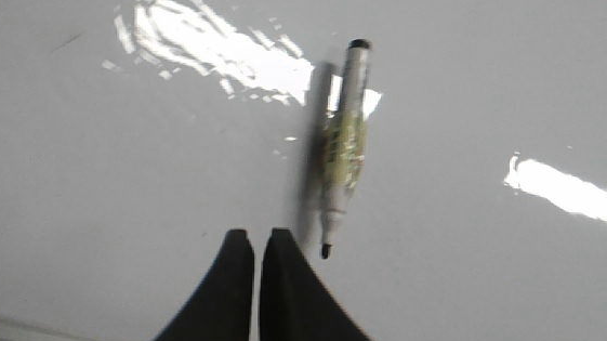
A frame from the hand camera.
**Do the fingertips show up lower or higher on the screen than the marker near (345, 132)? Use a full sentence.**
In the shot, the fingertips appear lower than the marker near (345, 132).

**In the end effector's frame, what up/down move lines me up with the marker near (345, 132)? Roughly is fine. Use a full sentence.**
The up/down move of the end effector in its own frame that lines it up with the marker near (345, 132) is 5 cm down.

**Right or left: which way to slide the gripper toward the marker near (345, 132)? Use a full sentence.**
Relative to the end effector, the marker near (345, 132) falls on the right.

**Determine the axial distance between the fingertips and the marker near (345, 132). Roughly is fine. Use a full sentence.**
The remaining forward travel before the fingers are even with the marker near (345, 132) is 19 cm.

